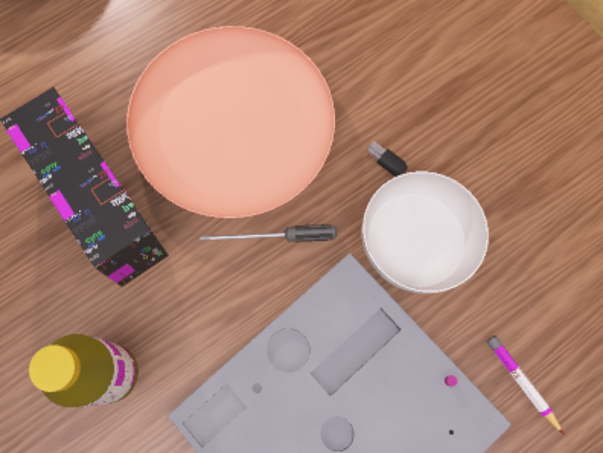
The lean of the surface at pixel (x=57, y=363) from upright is 90°.
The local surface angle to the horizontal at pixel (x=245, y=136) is 0°.
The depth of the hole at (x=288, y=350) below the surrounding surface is 0.5 cm.
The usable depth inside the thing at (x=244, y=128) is 2.1 cm.
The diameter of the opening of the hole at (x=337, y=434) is 2.9 cm.
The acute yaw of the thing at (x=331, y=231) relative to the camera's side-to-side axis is 4°.
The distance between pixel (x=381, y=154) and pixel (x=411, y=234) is 8.2 cm.
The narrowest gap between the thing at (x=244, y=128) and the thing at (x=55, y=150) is 2.3 cm.
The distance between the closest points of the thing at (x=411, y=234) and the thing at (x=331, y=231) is 2.3 cm.
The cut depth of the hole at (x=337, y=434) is 0.7 cm.
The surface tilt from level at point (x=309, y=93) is 26°.
